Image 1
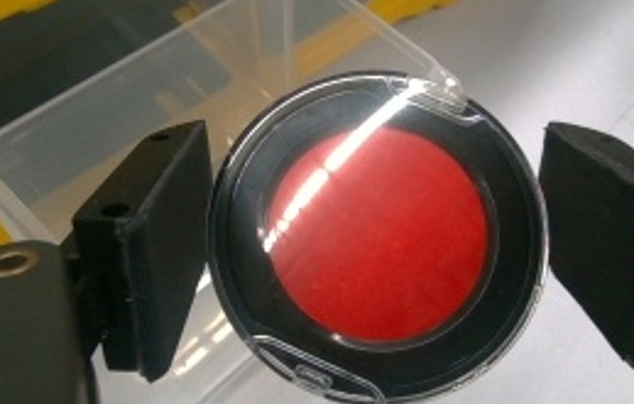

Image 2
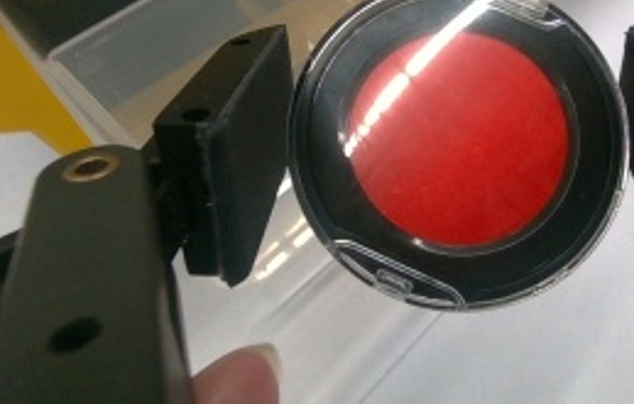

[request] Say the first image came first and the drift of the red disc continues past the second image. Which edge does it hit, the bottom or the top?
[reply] The top
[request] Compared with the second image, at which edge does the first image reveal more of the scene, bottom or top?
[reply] Top
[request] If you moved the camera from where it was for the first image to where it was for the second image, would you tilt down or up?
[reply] Down
